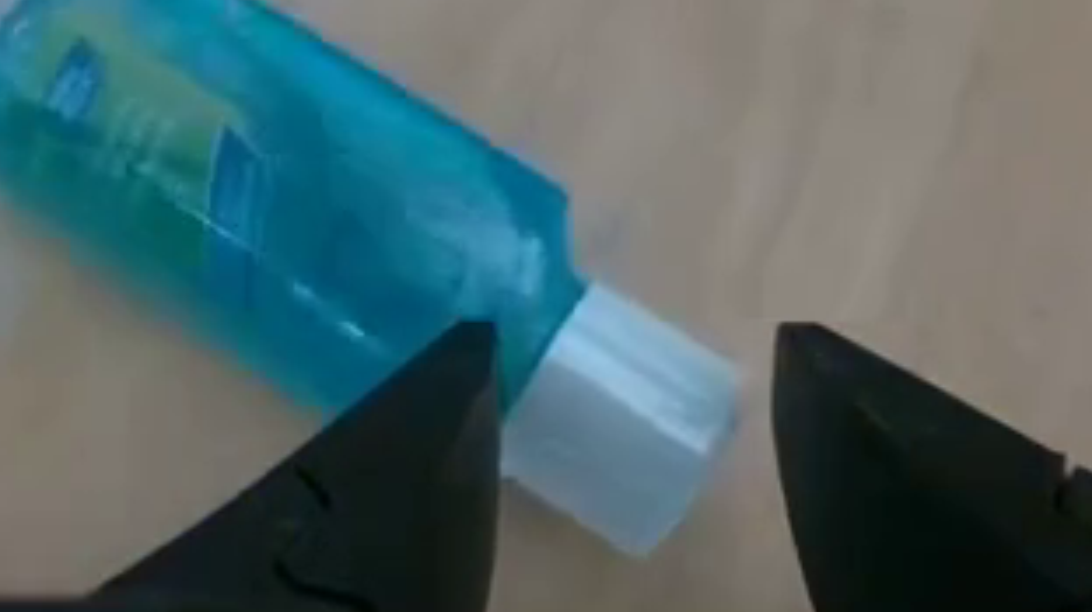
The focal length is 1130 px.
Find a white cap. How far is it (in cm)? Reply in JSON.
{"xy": [631, 417], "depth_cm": 11.3}
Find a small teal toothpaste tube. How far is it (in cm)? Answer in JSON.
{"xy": [243, 204], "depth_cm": 11.8}
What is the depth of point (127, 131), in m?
0.120
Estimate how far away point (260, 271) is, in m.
0.118
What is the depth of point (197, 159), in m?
0.119
